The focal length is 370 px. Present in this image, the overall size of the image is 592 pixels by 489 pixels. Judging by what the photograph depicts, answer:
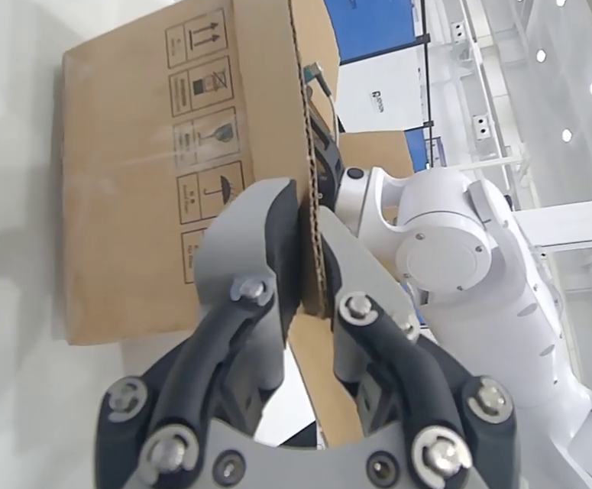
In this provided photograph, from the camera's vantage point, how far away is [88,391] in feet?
1.00

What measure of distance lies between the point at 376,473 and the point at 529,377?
0.30m

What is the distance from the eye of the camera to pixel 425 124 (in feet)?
12.21

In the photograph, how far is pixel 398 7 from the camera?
8.153 ft

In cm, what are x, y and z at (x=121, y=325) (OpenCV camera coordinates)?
(-10.8, 5.0, 23.1)

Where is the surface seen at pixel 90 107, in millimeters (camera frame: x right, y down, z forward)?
(-148, -98, 254)

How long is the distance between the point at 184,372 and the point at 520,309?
284mm

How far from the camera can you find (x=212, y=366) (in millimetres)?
79

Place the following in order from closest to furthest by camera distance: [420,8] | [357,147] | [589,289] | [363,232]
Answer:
[363,232]
[357,147]
[420,8]
[589,289]

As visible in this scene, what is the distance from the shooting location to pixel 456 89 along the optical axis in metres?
5.94

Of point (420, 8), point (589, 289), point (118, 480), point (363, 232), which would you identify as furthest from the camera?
point (589, 289)

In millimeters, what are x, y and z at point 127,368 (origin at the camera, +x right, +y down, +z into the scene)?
(-154, 114, 345)

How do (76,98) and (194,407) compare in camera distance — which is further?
(76,98)

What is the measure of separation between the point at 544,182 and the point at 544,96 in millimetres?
1417

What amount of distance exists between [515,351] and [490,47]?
7.41 meters

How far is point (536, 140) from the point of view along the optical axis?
5637 millimetres

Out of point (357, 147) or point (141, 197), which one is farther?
point (357, 147)

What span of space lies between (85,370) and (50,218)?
126 millimetres

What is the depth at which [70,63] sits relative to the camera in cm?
27.1

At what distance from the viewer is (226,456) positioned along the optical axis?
6.6cm

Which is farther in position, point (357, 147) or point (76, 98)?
point (357, 147)

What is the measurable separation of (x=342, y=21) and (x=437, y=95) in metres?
4.02

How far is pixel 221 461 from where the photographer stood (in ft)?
0.21
